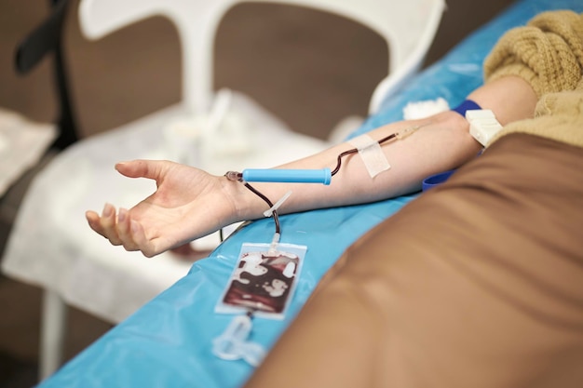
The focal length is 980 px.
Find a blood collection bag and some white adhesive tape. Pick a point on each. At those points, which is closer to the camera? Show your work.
Blood collection bag: at (263, 280), depth ≈ 91.3 cm
White adhesive tape: at (371, 154), depth ≈ 103.5 cm
Depths: 91.3 < 103.5
Answer: blood collection bag
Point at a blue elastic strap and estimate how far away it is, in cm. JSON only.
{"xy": [447, 174], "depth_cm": 103.2}
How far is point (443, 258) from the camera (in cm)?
82.3
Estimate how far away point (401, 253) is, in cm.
82.9
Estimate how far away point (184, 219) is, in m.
0.955
